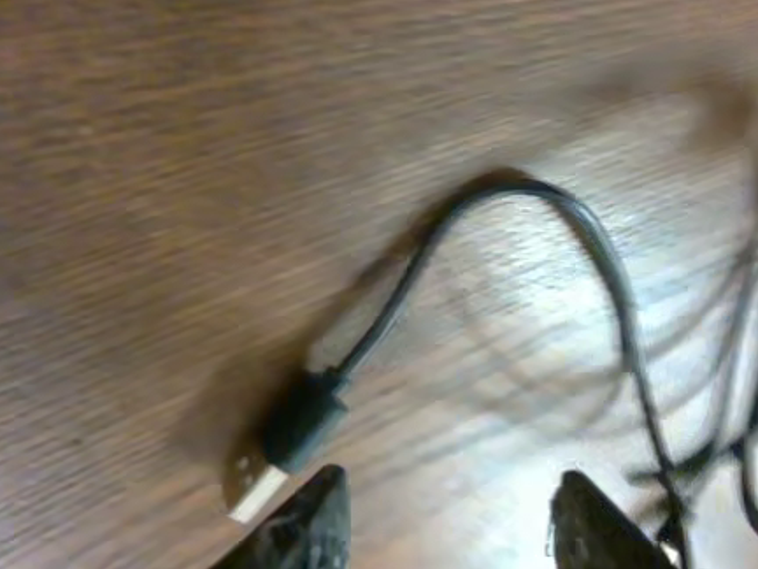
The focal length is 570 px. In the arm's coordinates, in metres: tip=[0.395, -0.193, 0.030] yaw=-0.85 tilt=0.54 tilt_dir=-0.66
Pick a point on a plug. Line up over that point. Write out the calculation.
Plug: pixel (281, 457)
Going straight down, the gripper lands at: (366, 389)
Gap right in the image: about -0.021 m
Gap up in the image: about -0.006 m
Image right, in the arm's axes = (cos(yaw), sin(yaw)) = (cos(-0.85), sin(-0.85)) = (0.660, -0.751)
Image up, in the arm's axes = (-sin(yaw), cos(yaw)) = (0.751, 0.660)
Move = gap right * image right + gap up * image up = -0.021 * (0.660, -0.751) + (-0.006) * (0.751, 0.660) = (-0.018, 0.012) m
Goal = tip + move = (0.395, -0.193) + (-0.018, 0.012) = (0.377, -0.181) m
Distance to move = sqrt((-0.018)^2 + 0.012^2) = 0.022 m
Lined up before the move (within 0.02 m)? 0.022 >= 0.02, so no
